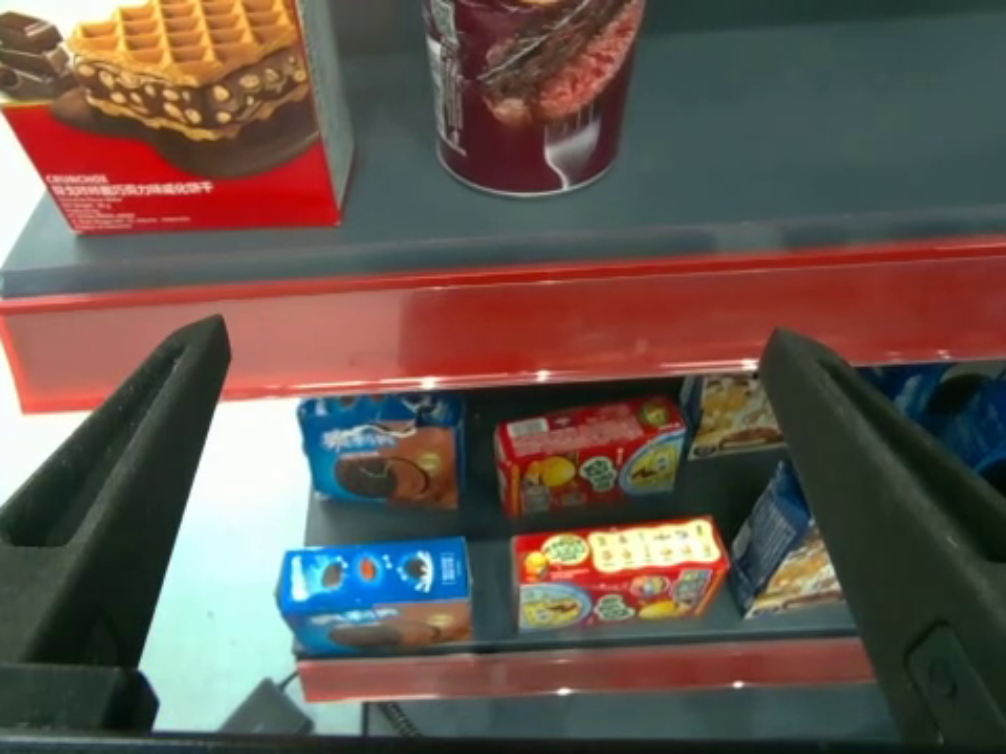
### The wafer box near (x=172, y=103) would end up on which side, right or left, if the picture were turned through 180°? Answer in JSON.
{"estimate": "right"}

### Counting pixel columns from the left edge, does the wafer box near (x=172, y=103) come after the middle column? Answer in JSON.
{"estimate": "no"}

